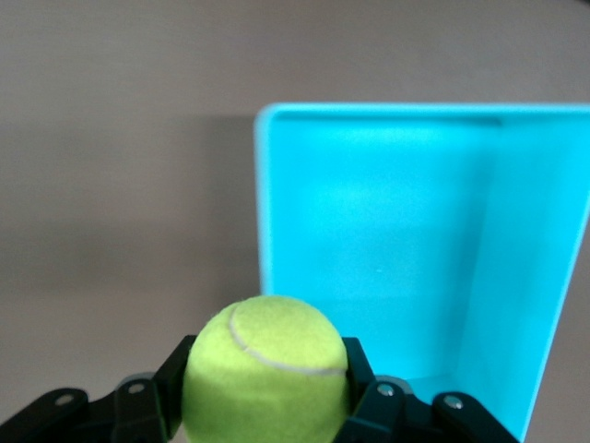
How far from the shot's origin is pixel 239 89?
314 millimetres

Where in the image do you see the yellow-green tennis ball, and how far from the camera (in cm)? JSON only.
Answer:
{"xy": [267, 370], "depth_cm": 11.4}

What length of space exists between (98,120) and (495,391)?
0.476m

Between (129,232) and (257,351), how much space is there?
26.6 cm

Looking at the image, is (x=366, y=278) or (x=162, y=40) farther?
(x=366, y=278)

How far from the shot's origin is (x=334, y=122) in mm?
334

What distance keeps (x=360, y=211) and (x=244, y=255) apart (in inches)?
4.96

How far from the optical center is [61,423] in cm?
9.7

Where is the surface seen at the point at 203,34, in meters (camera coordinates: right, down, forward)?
(-0.079, -0.158, 0.298)

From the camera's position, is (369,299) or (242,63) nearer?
(242,63)

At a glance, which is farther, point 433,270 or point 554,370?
point 554,370

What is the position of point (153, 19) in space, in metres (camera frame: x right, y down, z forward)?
(-0.118, -0.166, 0.289)

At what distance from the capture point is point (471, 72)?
1.111 ft

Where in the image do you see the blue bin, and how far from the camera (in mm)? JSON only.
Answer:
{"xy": [516, 278], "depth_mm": 355}

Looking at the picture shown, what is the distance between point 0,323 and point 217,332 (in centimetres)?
34.5

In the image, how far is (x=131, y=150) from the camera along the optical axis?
317 mm

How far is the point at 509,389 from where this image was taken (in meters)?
0.361

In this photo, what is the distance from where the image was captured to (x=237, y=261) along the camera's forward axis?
0.363m

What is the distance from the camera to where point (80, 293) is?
35.0cm
